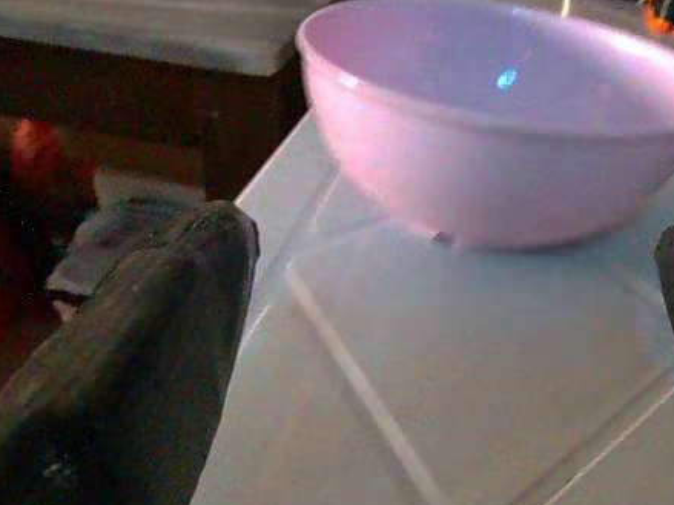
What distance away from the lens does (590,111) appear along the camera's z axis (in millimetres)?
244

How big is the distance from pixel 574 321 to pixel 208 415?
0.461 ft

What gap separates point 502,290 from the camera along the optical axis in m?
0.201

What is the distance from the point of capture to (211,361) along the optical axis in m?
0.084

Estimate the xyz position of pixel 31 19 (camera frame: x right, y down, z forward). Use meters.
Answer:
(-0.194, -0.149, 0.400)

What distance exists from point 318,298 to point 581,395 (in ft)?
0.263

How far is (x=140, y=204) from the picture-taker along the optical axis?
3.287ft

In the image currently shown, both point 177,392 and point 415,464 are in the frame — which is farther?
point 415,464

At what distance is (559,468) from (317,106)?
0.131 metres

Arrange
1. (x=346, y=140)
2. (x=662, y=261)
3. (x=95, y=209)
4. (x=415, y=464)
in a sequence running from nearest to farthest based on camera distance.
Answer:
(x=662, y=261) < (x=415, y=464) < (x=346, y=140) < (x=95, y=209)

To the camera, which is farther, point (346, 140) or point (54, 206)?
point (54, 206)

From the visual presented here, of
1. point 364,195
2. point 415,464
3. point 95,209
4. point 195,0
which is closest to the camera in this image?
point 415,464

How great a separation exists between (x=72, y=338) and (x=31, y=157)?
44.39 inches

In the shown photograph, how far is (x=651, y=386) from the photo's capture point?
17.0 cm

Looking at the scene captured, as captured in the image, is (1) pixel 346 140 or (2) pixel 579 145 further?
(1) pixel 346 140

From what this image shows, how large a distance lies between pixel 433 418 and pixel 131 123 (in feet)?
1.193

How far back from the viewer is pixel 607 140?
0.154 m

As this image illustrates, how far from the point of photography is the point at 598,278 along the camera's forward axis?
0.686ft

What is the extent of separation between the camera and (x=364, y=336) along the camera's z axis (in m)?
0.180

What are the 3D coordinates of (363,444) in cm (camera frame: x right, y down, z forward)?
(0.7, 4.5, 15.0)

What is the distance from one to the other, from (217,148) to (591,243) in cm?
29.0

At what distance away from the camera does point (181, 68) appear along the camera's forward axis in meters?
0.399

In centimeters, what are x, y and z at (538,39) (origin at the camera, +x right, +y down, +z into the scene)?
(8.8, -9.3, 25.7)
